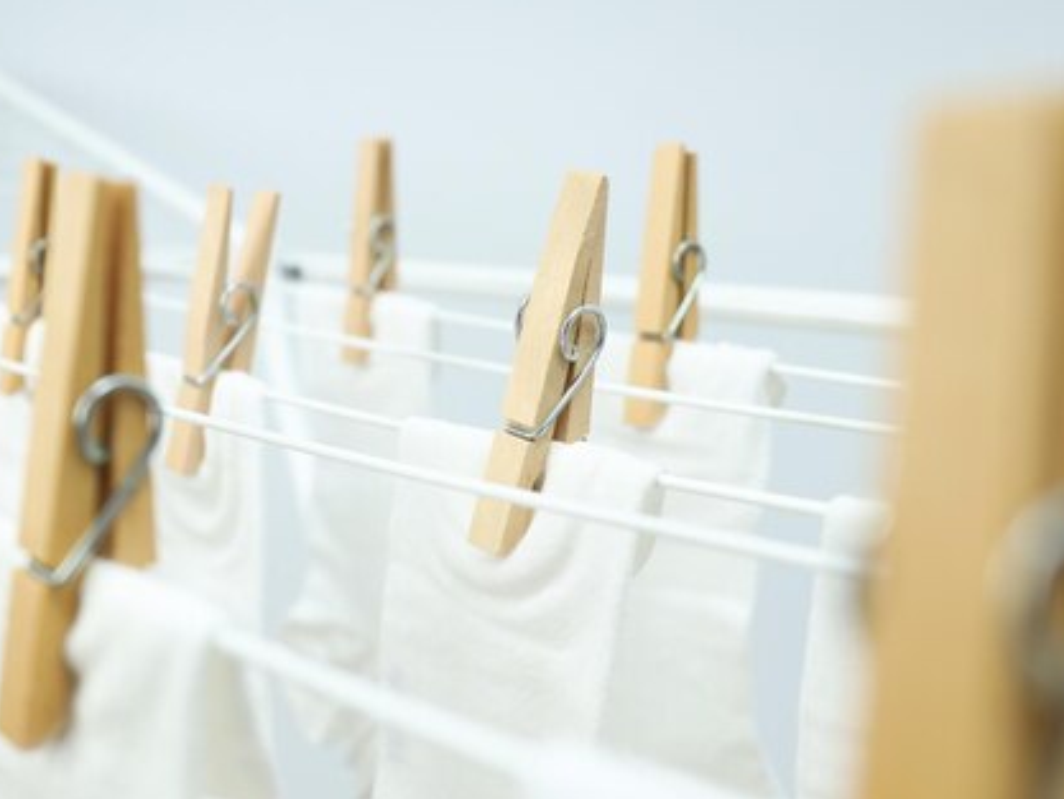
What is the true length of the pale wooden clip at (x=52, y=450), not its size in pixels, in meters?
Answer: ~0.069 meters.
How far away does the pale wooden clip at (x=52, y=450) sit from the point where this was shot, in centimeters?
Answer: ~27.8 centimeters.
